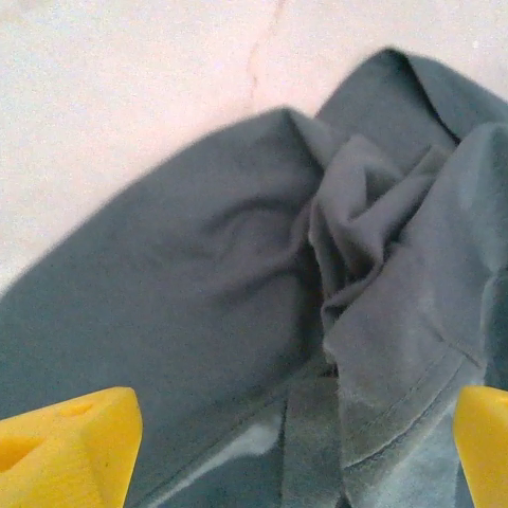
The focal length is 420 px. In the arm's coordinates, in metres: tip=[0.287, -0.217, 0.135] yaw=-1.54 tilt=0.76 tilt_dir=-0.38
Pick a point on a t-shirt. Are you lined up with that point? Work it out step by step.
T-shirt: at (215, 287)
Spot straight below the gripper: (212, 380)
Offset right in the image ≈ -0.001 m
Offset up in the image ≈ 0.043 m
Image right, in the arm's axes = (cos(yaw), sin(yaw)) = (cos(-1.54), sin(-1.54)) = (0.031, -1.000)
Image up, in the arm's axes = (-sin(yaw), cos(yaw)) = (1.000, 0.031)
Move = offset right * image right + offset up * image up = -0.001 * (0.031, -1.000) + 0.043 * (1.000, 0.031) = (0.043, 0.002) m
Target = tip + move = (0.287, -0.217) + (0.043, 0.002) = (0.330, -0.215) m
Length of the move = sqrt(0.043^2 + 0.002^2) = 0.043 m
Lined up (within 0.02 m)? 0.043 >= 0.02, so no
